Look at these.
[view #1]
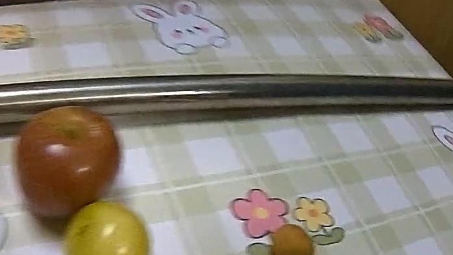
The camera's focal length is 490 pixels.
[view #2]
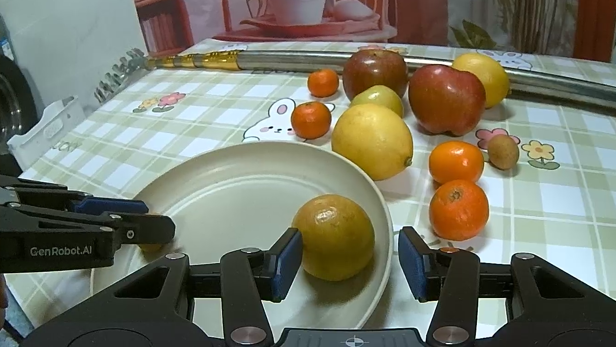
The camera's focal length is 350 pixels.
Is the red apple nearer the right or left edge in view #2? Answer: right
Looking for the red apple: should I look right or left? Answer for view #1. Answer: left
